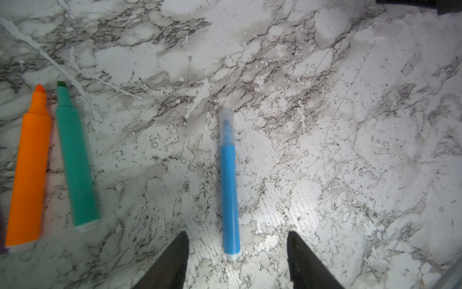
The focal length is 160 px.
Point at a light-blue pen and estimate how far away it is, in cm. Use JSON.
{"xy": [231, 241], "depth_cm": 14.5}
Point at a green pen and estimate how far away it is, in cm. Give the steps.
Location: (84, 208)
Edge pixels: (61, 81), (88, 230)
Size in pixels = √((88 - 61)² + (230 - 81)²) = 151 px
Real size ≈ 12.3 cm
Depth = focal length · real size / size in pixels = 160 · 12.3 / 151 = 13.0 cm
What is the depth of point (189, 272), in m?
0.146
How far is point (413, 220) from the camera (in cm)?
20.3
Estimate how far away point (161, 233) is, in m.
0.146
